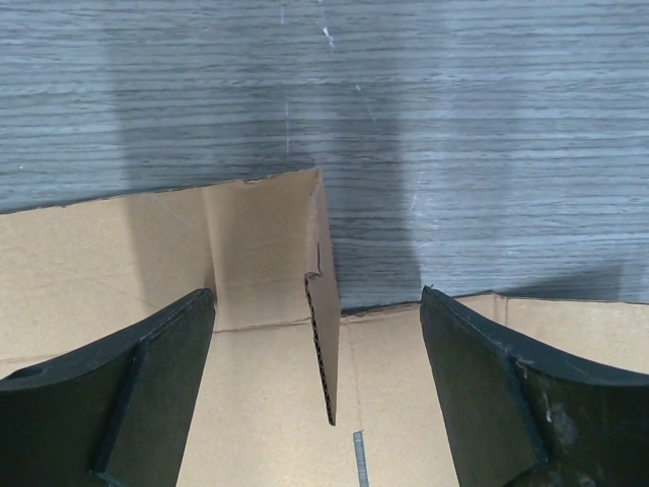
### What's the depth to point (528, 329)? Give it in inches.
6.6in.

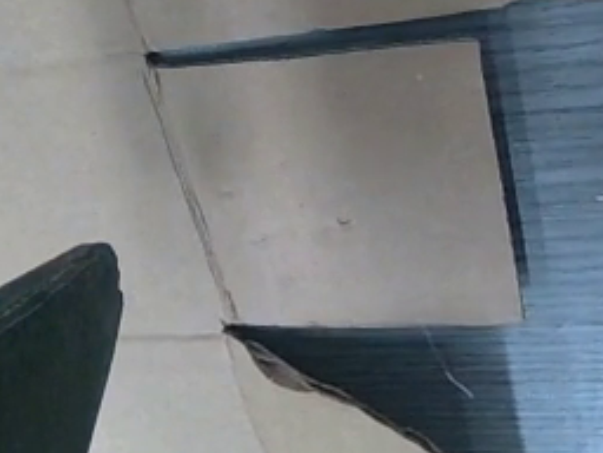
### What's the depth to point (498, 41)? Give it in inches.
5.5in.

